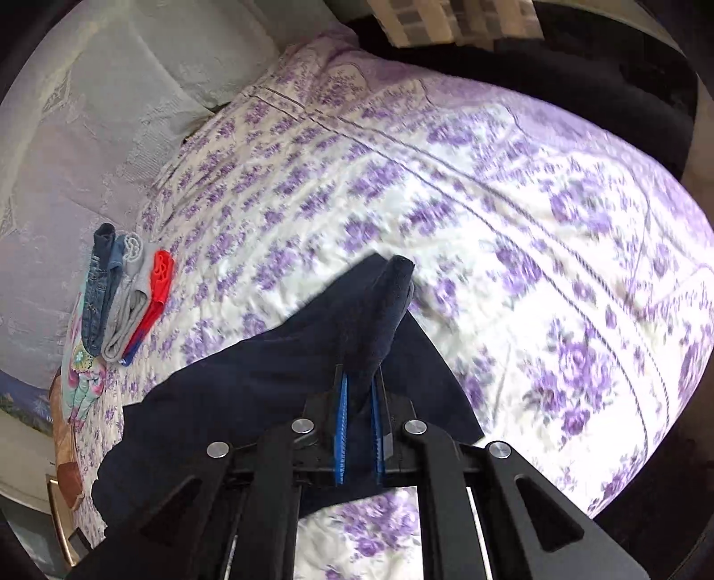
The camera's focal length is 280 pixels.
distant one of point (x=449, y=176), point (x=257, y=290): point (x=257, y=290)
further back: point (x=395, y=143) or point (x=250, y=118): point (x=250, y=118)
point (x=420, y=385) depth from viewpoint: 0.165 m
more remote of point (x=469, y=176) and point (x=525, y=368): point (x=469, y=176)
